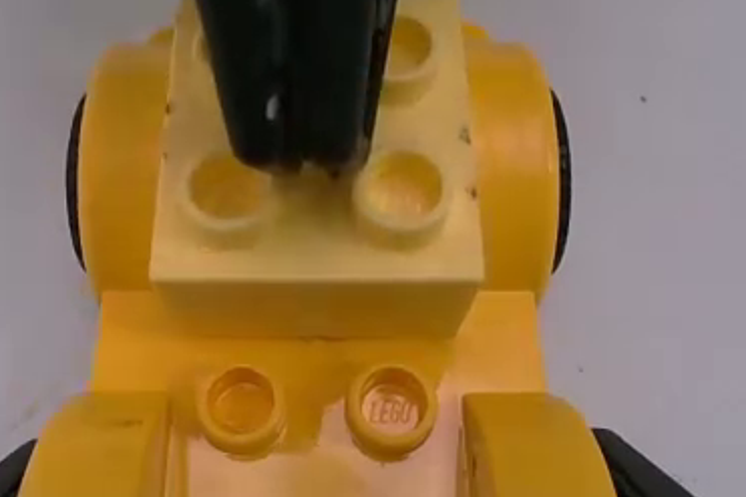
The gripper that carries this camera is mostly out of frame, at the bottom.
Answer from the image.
Q: Sideways move to line up with the yellow taxi @ (326, 481), please.
A: right: 0.001 meters
Q: Which way, up or down in its own camera frame, should the end effector shift to point directly at the pale yellow block @ (316, 248)?
A: up
